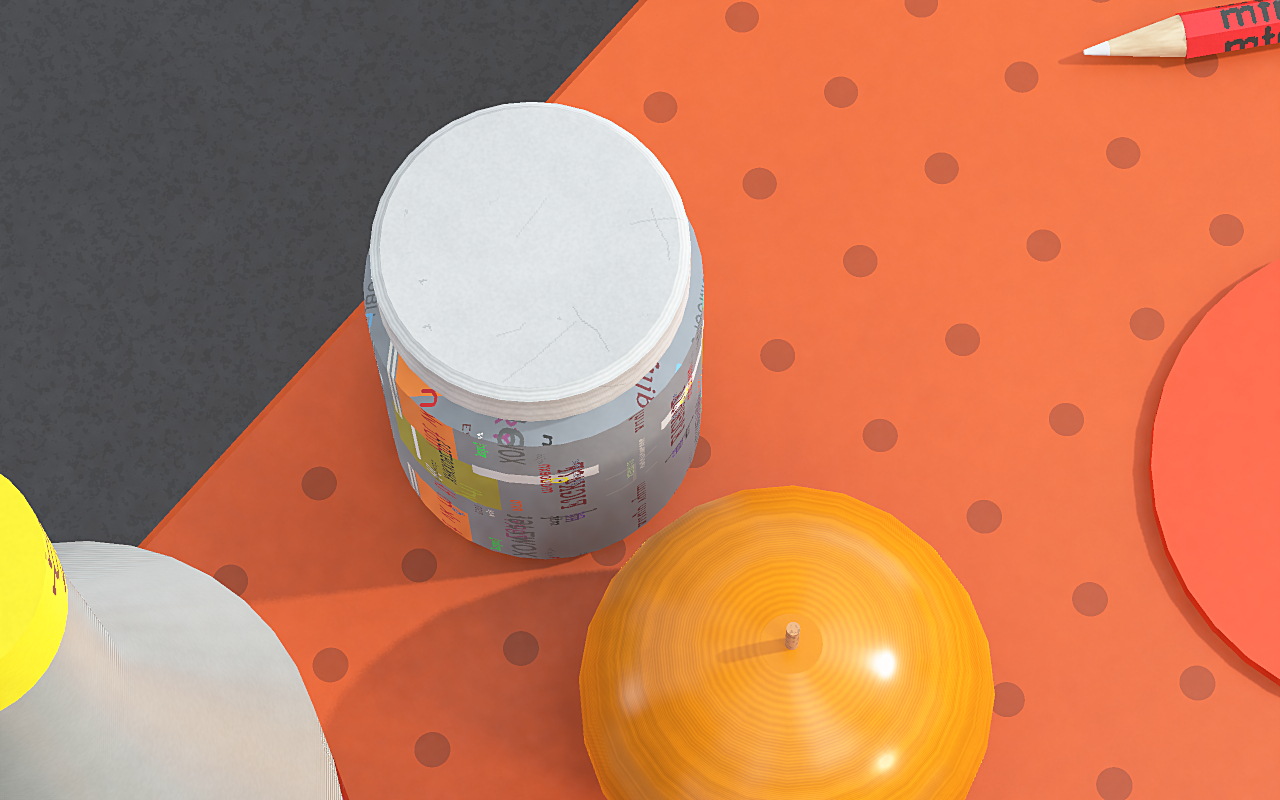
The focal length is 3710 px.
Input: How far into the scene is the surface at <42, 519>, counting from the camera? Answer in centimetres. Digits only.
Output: 164.8
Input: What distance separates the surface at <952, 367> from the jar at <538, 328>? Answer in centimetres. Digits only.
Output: 13.2
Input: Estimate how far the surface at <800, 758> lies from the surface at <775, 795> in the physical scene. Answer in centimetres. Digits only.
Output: 0.8
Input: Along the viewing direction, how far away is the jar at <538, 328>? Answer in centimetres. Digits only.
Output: 66.7
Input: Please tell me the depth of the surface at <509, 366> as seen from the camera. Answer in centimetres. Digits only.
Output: 66.4
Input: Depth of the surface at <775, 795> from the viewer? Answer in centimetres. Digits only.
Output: 67.4
